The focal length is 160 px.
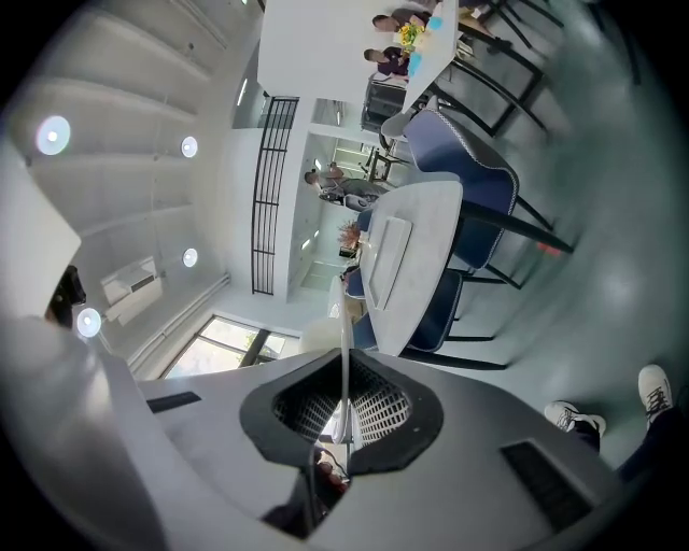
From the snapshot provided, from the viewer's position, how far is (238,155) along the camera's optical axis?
11.245 ft

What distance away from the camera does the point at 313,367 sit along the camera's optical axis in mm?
79

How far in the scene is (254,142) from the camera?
3.329m

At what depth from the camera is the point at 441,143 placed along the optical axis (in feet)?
1.366

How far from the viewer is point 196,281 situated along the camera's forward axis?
4.298 metres

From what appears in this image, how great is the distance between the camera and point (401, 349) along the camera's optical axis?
17.38 inches

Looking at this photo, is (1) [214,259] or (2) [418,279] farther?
(1) [214,259]

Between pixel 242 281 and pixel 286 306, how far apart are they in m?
1.906

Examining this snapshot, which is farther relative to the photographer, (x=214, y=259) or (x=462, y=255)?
(x=214, y=259)

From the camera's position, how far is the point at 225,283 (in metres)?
5.096

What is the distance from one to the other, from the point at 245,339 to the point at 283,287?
2.090 meters

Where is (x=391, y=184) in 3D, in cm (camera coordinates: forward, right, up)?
(295.6, 86.4, 173.5)

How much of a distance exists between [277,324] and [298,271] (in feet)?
7.853

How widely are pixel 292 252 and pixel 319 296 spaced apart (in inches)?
80.95

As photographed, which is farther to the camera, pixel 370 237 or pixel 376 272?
pixel 370 237

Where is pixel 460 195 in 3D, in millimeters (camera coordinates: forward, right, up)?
(303, 252, 171)

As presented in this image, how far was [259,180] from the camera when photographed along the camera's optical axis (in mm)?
3833
